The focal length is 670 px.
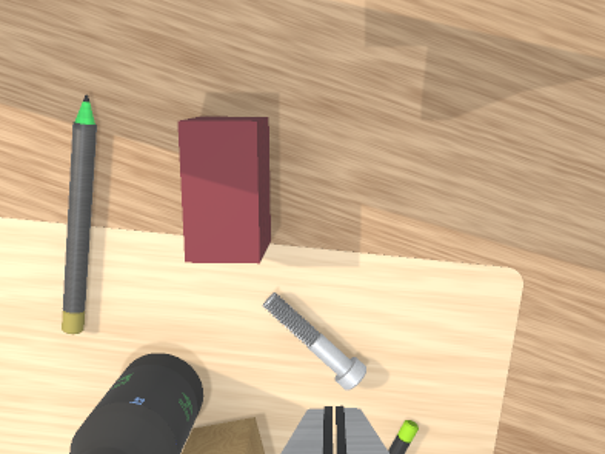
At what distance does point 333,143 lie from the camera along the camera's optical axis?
316mm

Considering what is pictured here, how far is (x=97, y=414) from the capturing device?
280mm

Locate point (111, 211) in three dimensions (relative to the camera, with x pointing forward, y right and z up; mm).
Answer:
(329, -92, 7)

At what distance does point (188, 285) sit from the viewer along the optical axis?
1.094 ft

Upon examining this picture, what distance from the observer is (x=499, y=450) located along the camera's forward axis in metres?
0.34

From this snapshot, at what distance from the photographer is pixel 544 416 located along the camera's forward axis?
33.6 centimetres

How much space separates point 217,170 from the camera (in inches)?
10.92

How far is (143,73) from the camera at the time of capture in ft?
1.03

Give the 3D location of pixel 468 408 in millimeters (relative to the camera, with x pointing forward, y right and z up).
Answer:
(337, 85, -93)

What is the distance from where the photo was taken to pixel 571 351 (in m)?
0.33
